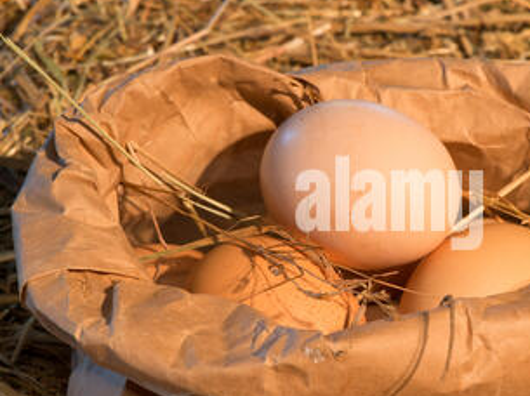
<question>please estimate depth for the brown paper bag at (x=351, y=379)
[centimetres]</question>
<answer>approx. 33.2 cm</answer>
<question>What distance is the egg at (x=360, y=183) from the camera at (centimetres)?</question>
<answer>approx. 37.9 cm</answer>
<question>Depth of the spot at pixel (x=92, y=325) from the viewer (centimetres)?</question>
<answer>approx. 34.1 cm</answer>
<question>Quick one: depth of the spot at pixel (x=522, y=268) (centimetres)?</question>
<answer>approx. 38.0 cm</answer>
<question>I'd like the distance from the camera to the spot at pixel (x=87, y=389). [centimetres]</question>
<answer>approx. 36.6 cm</answer>
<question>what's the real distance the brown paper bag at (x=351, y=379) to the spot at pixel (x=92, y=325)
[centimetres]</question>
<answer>approx. 6.8 cm</answer>
